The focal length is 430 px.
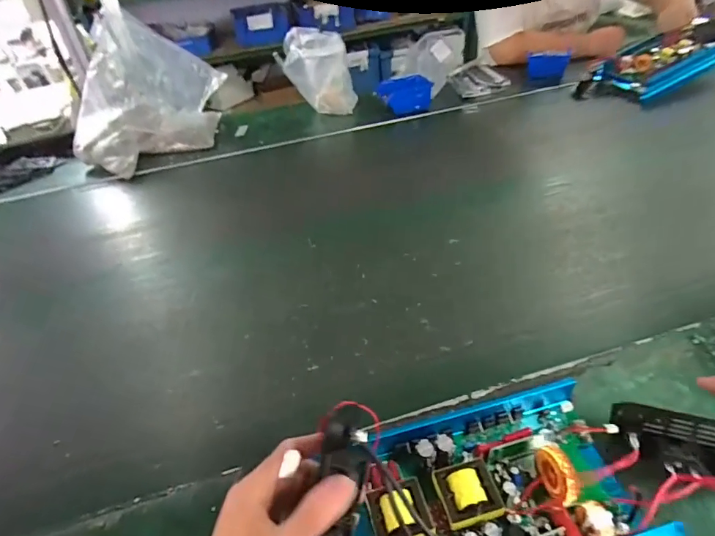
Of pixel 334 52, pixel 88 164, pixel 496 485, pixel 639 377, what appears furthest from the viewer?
pixel 334 52

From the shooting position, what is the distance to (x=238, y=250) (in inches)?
46.92

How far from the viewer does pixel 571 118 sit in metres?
1.099

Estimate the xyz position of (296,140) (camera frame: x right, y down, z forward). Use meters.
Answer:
(-0.164, -0.341, 1.159)

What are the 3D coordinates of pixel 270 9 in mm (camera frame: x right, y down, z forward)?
(-469, -1399, 2331)

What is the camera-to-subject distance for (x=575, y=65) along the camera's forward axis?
49.97 inches

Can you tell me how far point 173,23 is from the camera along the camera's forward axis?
232.0 centimetres

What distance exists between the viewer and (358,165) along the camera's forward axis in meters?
1.227

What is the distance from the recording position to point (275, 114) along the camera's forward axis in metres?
1.159

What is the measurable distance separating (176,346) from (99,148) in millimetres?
514

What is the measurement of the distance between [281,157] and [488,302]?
746 mm

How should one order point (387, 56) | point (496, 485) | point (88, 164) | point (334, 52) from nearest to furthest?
point (496, 485), point (88, 164), point (334, 52), point (387, 56)

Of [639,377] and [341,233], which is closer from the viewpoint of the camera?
[639,377]

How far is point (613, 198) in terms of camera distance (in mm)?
1066

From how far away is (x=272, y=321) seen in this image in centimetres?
123.4

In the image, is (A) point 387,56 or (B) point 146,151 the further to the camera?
(A) point 387,56

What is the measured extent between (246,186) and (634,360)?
95.6 cm

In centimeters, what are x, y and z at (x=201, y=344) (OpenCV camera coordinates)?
(-42.2, 20.6, 116.3)

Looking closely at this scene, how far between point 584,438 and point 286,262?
36.99 inches

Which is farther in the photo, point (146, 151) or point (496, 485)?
point (146, 151)

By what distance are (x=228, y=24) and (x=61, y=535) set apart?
8.546 feet

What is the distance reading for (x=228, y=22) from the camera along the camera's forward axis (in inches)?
94.24

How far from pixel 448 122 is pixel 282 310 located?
687 millimetres
